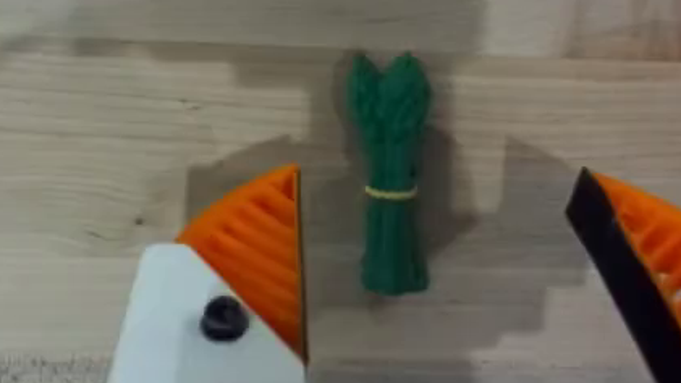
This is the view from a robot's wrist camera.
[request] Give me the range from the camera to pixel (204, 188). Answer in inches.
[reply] 8.1 in
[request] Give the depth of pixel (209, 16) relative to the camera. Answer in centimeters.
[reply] 19.1 cm
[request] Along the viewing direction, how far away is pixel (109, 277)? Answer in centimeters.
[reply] 21.0 cm
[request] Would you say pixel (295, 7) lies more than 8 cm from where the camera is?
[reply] yes
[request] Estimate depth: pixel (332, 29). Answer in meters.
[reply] 0.197 m
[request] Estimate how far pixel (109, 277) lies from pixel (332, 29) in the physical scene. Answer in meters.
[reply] 0.119 m
